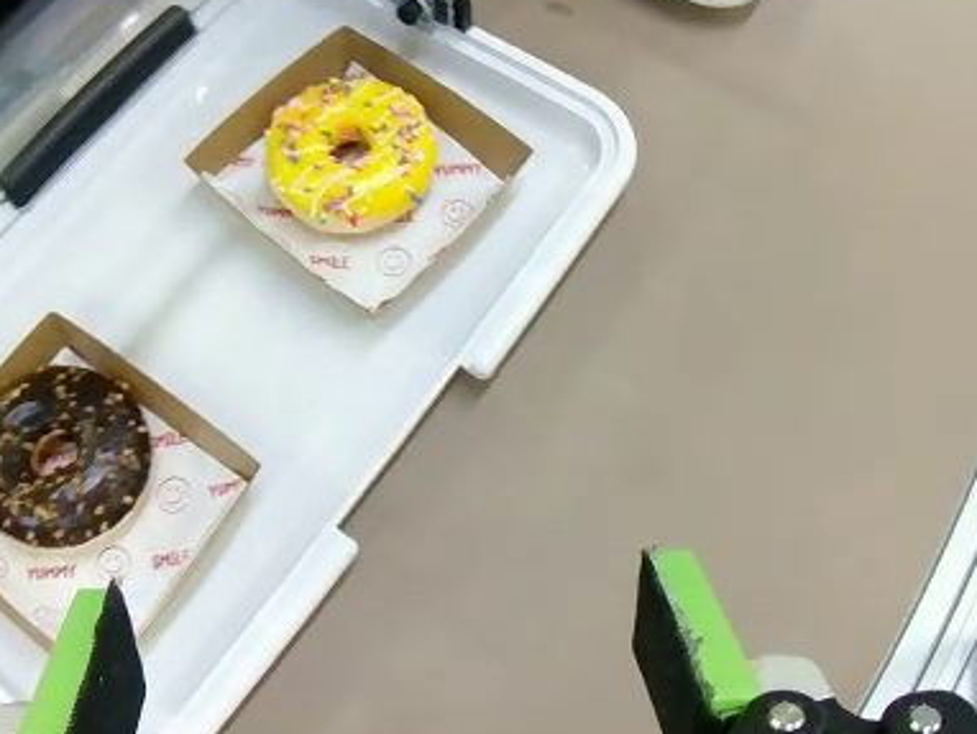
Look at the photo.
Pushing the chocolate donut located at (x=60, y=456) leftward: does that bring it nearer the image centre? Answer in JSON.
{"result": "no"}
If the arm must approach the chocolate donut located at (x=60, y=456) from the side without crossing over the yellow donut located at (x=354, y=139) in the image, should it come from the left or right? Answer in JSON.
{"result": "left"}
